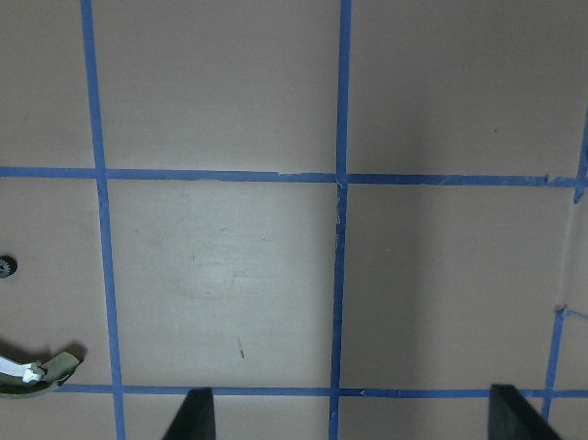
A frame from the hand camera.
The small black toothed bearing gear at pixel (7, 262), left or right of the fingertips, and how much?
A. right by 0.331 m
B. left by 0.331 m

B

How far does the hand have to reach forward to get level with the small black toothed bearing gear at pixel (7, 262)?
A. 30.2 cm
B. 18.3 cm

A

